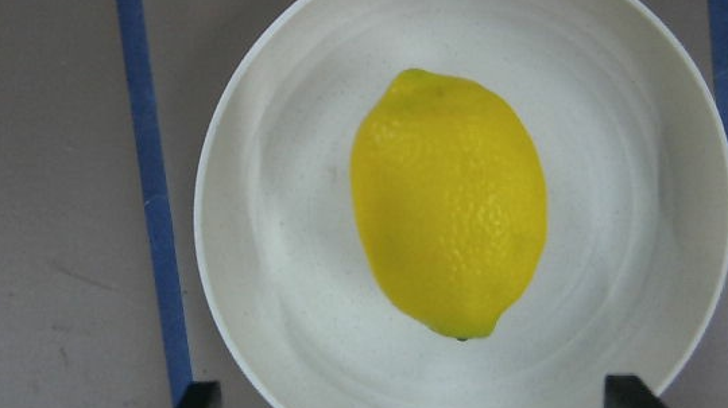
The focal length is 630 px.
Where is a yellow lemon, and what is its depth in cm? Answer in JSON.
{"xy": [448, 186], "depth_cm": 19.2}
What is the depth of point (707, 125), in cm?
23.3
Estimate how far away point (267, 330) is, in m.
0.24
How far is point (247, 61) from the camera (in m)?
0.22
